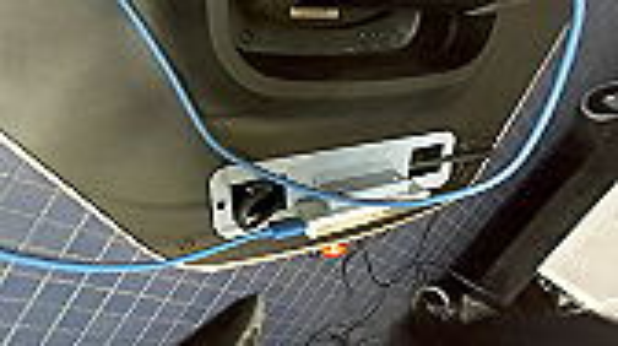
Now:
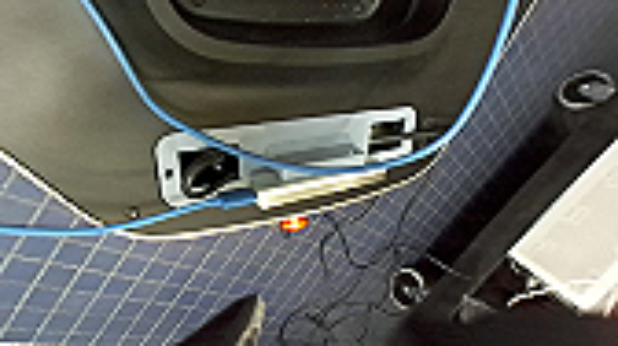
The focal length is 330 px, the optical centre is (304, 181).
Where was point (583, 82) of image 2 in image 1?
[607, 93]
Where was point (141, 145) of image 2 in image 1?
[198, 178]
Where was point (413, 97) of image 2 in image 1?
[451, 122]
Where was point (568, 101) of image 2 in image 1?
[591, 112]
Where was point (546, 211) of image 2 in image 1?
[576, 226]
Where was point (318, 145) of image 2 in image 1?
[361, 172]
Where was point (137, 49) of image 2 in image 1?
[198, 90]
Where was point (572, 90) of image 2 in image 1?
[594, 101]
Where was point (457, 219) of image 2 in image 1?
[482, 234]
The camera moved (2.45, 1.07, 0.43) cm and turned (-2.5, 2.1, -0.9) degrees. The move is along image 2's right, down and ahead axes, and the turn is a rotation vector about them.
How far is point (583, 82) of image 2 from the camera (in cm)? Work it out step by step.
In image 1: (607, 93)
Lens distortion: small
Without the rotation = (607, 93) rotated by (2.5, -2.1, 0.9) degrees = (590, 85)
Disparity in x = 590 - 583 = 7 px, too small to triangulate
Depth by eye ≈ 96.6 cm
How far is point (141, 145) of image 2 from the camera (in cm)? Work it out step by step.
In image 1: (198, 178)
Lens distortion: small
Without the rotation = (198, 178) rotated by (2.5, -2.1, 0.9) degrees = (184, 162)
Disparity in x = 184 - 141 = 43 px
Pixels from centre = 184 - 304 = -120 px
Depth = (focal length * move right - pixels from centre * move ahead) / disparity = (330 * 2.45 - (-120) * 0.43) / 43 = (808.5 - (-51.6)) / 43 = 860.1 / 43 = 20.0 cm
